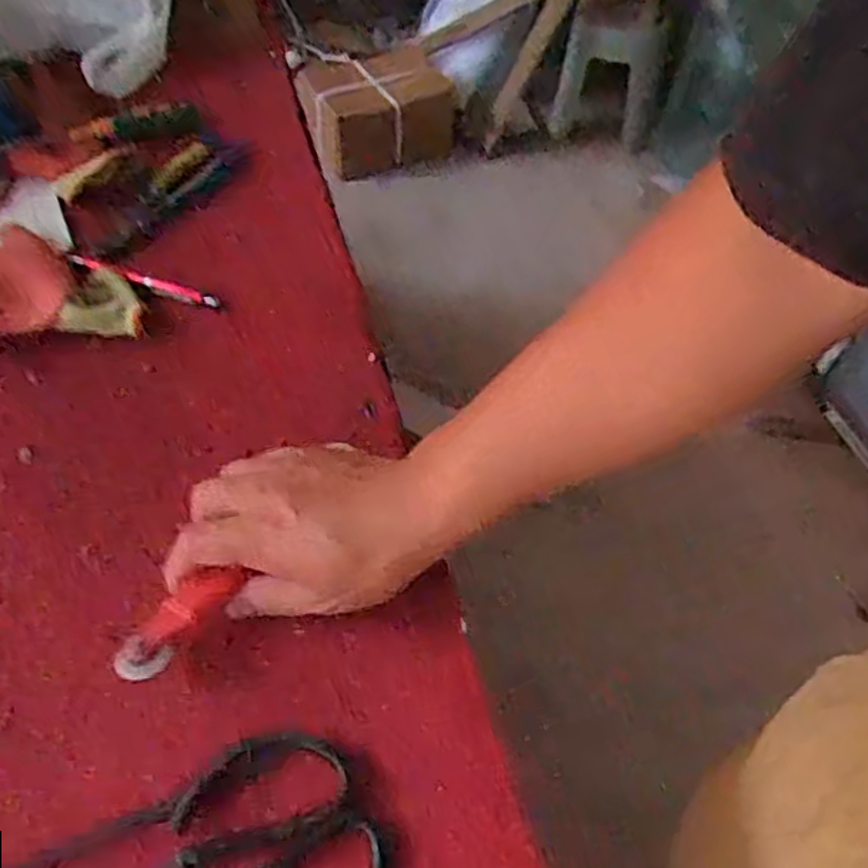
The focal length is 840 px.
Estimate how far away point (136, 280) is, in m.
0.711
